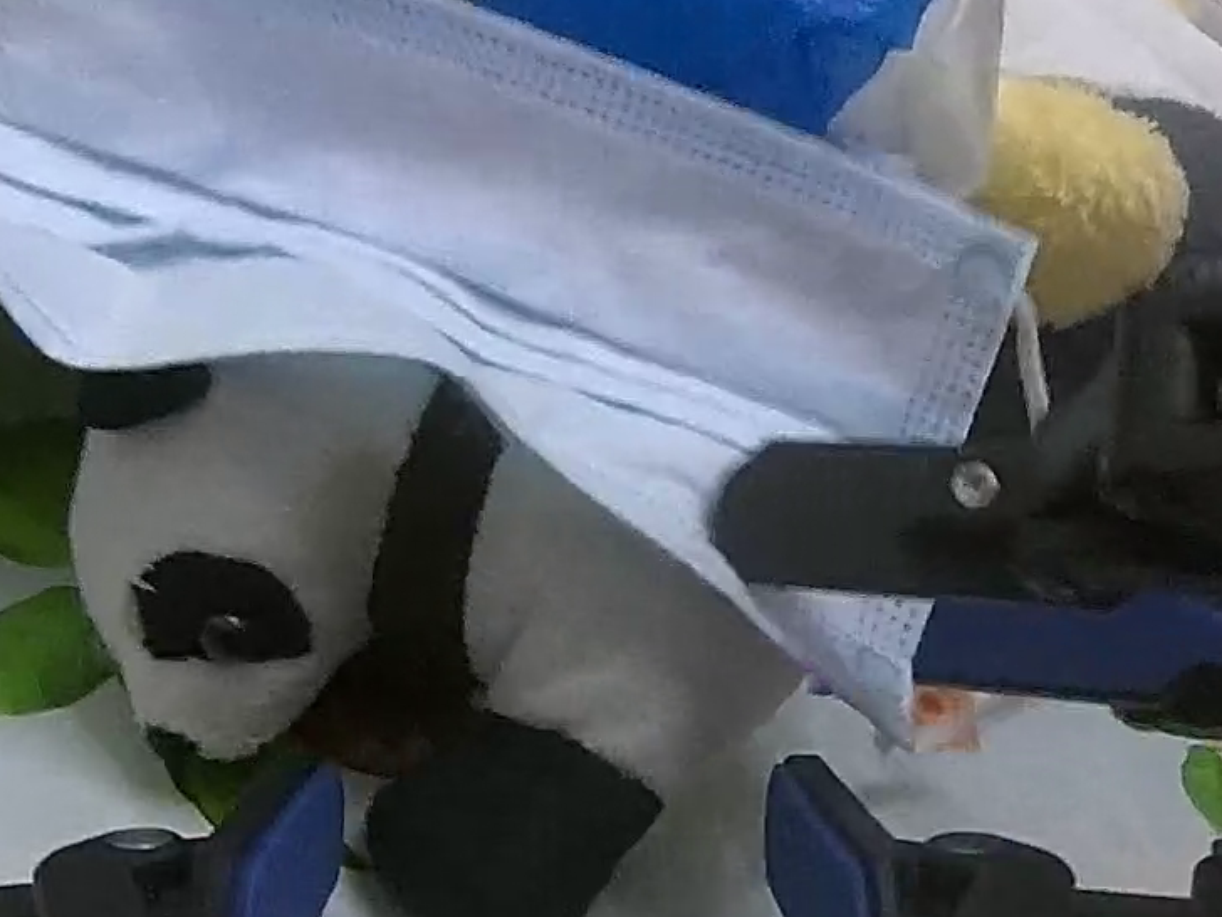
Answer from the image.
[request] I need the length of the small panda plush at (313, 546).
A: 10 cm
B: 6 cm
C: 16 cm
D: 3 cm
[reply] A
[request] Depth to the pale blue face mask, please.
A: 27 cm
B: 18 cm
C: 8 cm
D: 12 cm
[reply] B
